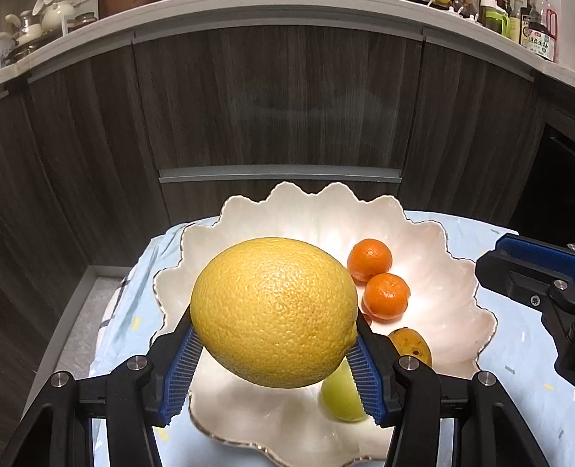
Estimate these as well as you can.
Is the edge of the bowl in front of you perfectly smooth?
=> No, it's scalloped.
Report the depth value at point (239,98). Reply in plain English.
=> About 0.509 m from the camera.
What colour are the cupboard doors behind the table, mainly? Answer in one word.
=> Brown
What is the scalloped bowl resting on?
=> The scalloped bowl is on a patterned cloth.
